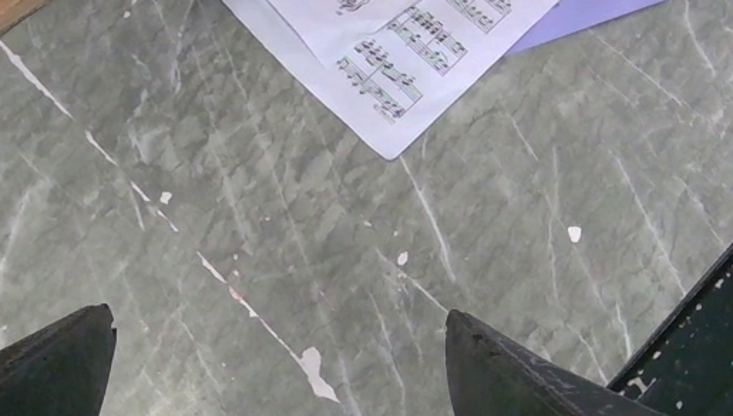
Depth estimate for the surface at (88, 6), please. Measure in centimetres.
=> roughly 37.5 centimeters
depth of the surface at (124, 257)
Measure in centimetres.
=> roughly 33.6 centimeters
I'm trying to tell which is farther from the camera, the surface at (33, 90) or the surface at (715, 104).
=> the surface at (715, 104)
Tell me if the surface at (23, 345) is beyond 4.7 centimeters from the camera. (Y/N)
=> Y
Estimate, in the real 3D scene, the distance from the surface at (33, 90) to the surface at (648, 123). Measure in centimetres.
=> roughly 38.2 centimeters
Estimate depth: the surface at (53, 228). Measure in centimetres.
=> roughly 33.4 centimeters
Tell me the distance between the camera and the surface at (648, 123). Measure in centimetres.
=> roughly 41.2 centimeters
